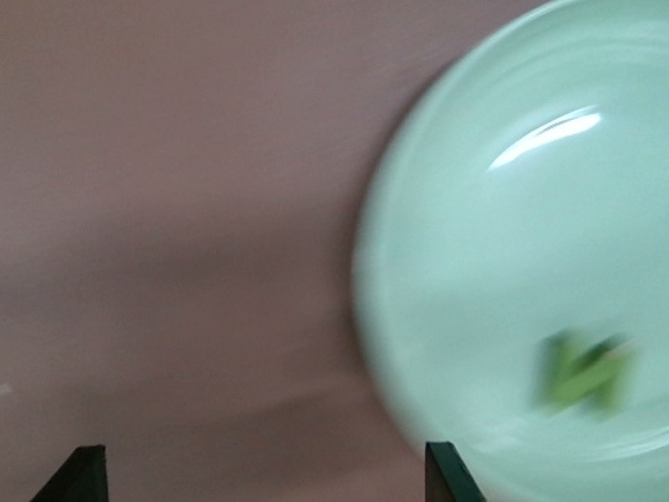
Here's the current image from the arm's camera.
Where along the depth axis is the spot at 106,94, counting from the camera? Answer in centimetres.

20.5cm

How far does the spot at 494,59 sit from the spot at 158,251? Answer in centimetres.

14.6cm

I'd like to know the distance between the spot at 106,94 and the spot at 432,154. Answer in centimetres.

12.8cm

